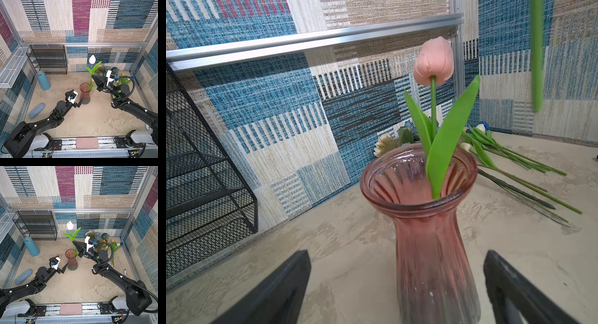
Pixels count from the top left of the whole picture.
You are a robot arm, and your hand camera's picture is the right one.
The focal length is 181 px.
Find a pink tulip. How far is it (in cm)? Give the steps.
Location: (433, 60)
Opposite edges: (415, 62), (453, 59)
Span in pixels = sqrt((453 - 415)^2 + (62 - 59)^2) = 38 px
True span ≈ 3.4 cm
Distance from the camera = focal length * true span / span in pixels = 181 * 3.4 / 38 = 16.2 cm
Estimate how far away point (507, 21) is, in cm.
57.2
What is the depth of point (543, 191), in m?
0.389
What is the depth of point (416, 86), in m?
0.682
